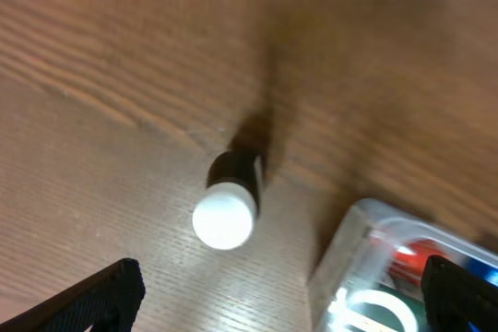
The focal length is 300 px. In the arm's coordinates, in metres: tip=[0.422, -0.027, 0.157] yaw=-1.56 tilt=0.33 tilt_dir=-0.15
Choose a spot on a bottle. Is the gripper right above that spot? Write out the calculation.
Bottle: at (229, 206)
Going straight down, the gripper lands at: (263, 181)
Offset right in the image ≈ -0.018 m
Offset up in the image ≈ 0.008 m, after correcting for the viewing angle (in raw pixels, the point is below the landing spot)
Image right, in the arm's axes = (cos(yaw), sin(yaw)) = (cos(-1.56), sin(-1.56)) = (0.011, -1.000)
Image up, in the arm's axes = (-sin(yaw), cos(yaw)) = (1.000, 0.011)
Move = offset right · image right + offset up · image up = -0.018 · (0.011, -1.000) + 0.008 · (1.000, 0.011) = (0.008, 0.018) m
Target = tip + move = (0.422, -0.027) + (0.008, 0.018) = (0.430, -0.009) m
Length of the move = √(0.008² + 0.018²) = 0.01970 m
Lined up (within 0.02 m)? 0.01970 < 0.02, so yes
